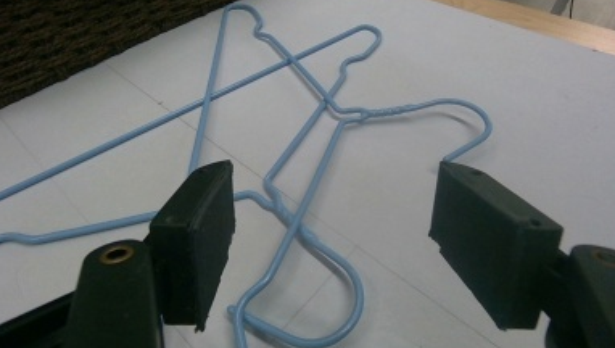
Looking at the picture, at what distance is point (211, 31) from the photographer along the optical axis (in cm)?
34.8

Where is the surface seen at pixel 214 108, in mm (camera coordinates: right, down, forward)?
(-72, -51, 271)

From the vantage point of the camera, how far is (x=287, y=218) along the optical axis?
201 millimetres

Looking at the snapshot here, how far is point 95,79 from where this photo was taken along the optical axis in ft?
0.972

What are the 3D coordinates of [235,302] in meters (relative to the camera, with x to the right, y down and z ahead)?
(-0.036, 0.064, 0.174)

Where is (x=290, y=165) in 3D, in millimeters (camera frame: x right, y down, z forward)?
(-11, -6, 232)

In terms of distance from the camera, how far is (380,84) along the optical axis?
0.288 metres

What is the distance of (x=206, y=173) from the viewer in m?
0.091

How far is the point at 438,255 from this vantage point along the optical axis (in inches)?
7.45

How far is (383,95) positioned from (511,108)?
3.77 inches

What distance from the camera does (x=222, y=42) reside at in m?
0.333

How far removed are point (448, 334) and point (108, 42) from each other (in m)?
0.344

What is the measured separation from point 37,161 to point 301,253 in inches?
7.70

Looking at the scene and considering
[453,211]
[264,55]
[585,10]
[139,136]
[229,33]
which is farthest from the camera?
[585,10]

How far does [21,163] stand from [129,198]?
3.58 inches

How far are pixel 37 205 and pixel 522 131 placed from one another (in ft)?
1.072

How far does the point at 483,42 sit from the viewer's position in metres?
0.328

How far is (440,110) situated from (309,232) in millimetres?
148

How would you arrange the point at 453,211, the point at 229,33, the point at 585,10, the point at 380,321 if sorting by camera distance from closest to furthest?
the point at 453,211 → the point at 380,321 → the point at 229,33 → the point at 585,10

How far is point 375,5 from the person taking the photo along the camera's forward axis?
0.379 meters

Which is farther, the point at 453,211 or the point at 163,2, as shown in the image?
the point at 163,2

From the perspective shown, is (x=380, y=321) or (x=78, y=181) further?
(x=78, y=181)

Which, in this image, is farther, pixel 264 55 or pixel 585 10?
pixel 585 10
